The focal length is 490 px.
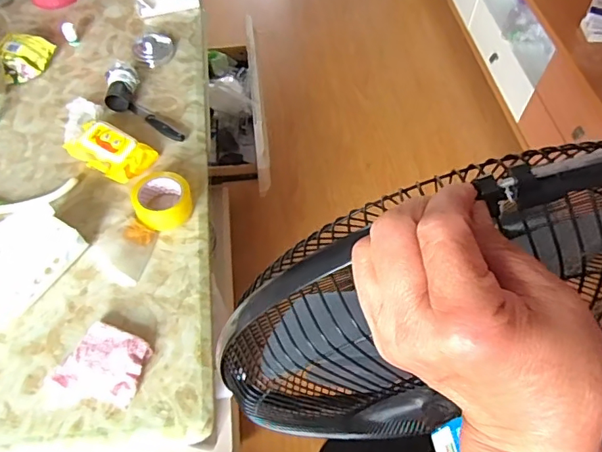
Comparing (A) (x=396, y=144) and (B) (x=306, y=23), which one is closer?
(A) (x=396, y=144)

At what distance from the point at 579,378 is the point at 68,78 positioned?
3.999 ft

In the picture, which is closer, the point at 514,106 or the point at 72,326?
the point at 72,326

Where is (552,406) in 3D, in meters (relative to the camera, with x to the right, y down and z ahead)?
(0.095, 0.068, 0.184)

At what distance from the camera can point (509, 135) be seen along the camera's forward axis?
154.7 centimetres

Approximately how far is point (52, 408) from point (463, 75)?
156.3cm

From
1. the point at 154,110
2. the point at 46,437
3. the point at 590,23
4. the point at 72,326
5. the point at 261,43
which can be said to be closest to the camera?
the point at 46,437

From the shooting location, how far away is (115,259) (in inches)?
33.79

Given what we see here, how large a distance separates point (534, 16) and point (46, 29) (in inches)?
53.00

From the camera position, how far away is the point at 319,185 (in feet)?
4.874

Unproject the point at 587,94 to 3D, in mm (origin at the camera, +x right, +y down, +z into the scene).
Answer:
(704, -323, 1197)

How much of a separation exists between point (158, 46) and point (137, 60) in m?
0.062

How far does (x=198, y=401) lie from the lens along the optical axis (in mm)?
750

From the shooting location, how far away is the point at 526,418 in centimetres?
19.4

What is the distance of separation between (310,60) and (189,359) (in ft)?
4.359

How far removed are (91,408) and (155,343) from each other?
131mm

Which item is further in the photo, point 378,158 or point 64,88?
point 378,158

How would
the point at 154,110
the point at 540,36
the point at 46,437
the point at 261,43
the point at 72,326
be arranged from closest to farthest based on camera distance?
the point at 46,437 < the point at 72,326 < the point at 154,110 < the point at 540,36 < the point at 261,43

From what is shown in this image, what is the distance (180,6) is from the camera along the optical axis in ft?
4.054

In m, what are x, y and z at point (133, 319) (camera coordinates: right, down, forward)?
(-0.281, 0.157, 0.816)

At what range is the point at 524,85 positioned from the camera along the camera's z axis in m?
1.430

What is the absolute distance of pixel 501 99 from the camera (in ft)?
5.236

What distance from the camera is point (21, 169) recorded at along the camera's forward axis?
3.267 ft
